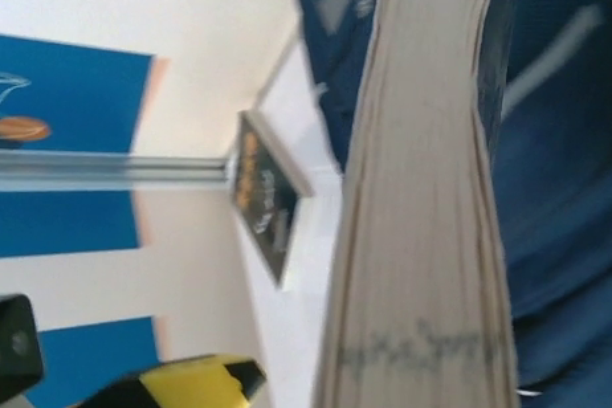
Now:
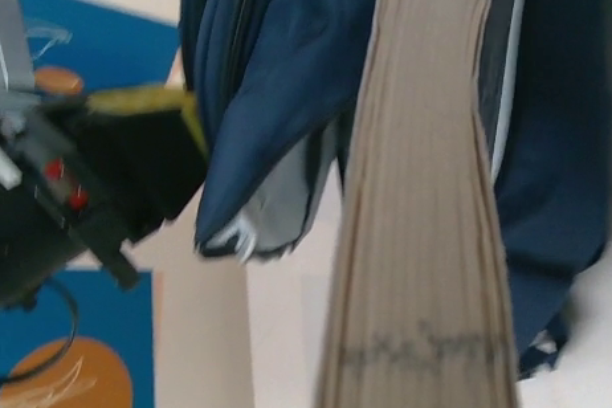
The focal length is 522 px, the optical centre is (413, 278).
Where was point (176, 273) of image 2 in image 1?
[178, 315]
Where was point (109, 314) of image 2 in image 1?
[113, 371]
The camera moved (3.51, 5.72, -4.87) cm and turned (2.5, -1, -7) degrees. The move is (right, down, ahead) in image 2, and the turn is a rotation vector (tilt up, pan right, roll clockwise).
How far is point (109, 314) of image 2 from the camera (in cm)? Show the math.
In image 1: (113, 371)
Lens distortion: small
Without the rotation = (113, 371) rotated by (-2.5, 1, 7) degrees = (112, 357)
Shift in y = 357 - 314 = 43 px
Pixels from centre = 357 - 278 = 79 px
Depth = (focal length · move down - pixels from centre · move ahead) / shift = (522 · 5.72 - 79 · (-4.87)) / 43 = (2985.84 - (-384.73)) / 43 = 3370.57 / 43 = 78.4 cm
